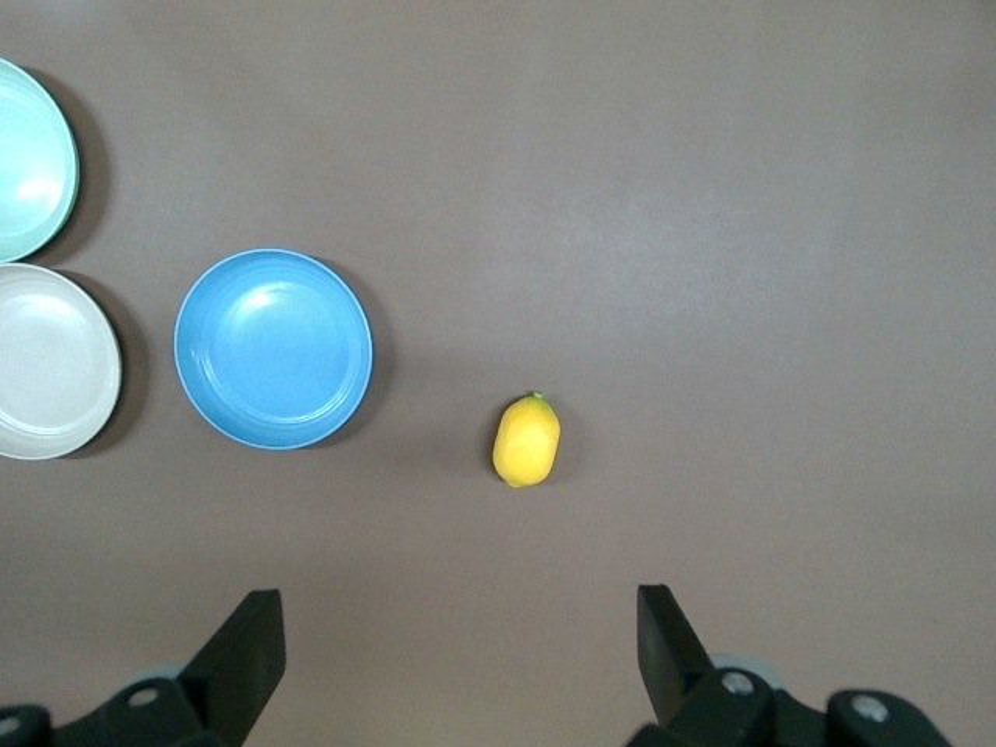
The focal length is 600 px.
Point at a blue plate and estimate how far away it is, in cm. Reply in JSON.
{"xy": [274, 343], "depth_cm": 61.4}
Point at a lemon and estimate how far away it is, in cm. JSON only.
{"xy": [526, 436], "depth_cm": 55.3}
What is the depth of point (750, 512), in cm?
61.8
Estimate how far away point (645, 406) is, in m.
0.61
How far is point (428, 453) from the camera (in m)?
0.63
